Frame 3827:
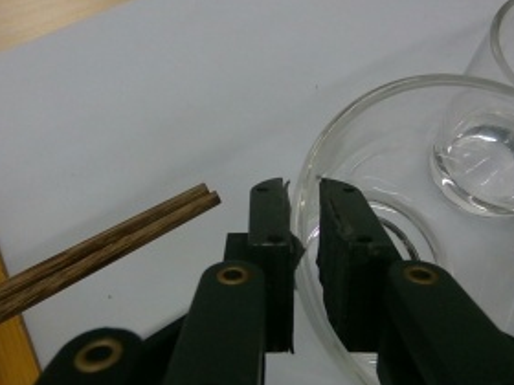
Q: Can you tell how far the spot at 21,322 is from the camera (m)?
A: 0.179
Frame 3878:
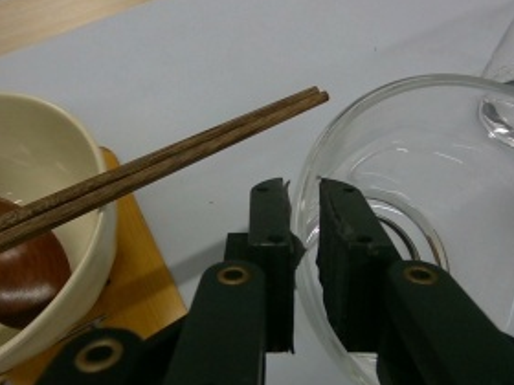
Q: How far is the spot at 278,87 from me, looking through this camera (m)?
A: 0.264
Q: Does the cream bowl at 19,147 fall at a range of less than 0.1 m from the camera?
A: No.
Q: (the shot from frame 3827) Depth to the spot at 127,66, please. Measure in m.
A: 0.247
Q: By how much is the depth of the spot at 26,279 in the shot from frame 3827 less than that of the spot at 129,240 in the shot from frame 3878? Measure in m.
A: 0.100
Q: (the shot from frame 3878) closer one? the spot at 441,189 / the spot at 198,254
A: spot at 441,189
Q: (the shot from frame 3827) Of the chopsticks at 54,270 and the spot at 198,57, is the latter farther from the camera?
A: Yes.
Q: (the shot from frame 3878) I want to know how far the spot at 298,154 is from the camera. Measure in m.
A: 0.240
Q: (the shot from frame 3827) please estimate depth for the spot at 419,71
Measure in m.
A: 0.244
